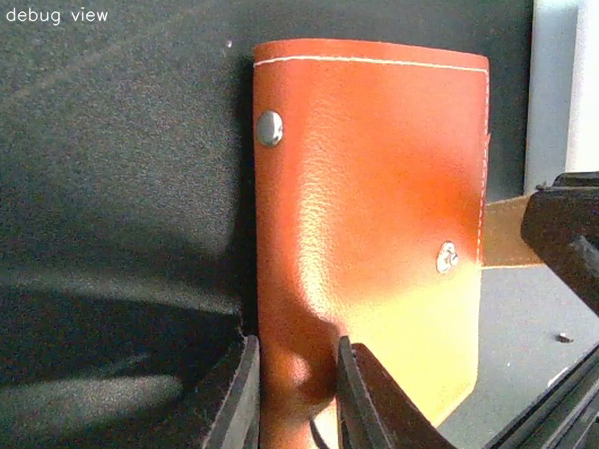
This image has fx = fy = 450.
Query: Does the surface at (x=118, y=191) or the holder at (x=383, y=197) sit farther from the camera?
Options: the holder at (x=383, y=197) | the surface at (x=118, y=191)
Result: the holder at (x=383, y=197)
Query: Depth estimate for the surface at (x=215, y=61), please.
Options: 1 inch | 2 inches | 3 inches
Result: 3 inches
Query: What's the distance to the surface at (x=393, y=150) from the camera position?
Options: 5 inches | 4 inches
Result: 4 inches
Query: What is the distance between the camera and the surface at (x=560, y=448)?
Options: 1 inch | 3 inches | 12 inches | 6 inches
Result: 12 inches
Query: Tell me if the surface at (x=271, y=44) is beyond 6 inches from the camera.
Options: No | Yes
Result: No
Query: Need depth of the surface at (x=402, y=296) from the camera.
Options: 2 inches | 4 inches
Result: 4 inches
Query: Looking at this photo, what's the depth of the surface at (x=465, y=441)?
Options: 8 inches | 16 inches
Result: 8 inches
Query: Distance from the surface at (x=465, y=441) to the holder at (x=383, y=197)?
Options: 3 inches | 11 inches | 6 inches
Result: 6 inches
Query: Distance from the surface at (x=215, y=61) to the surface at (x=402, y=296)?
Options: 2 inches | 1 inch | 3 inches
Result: 3 inches
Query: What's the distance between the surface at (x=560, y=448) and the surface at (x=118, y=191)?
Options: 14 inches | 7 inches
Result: 14 inches
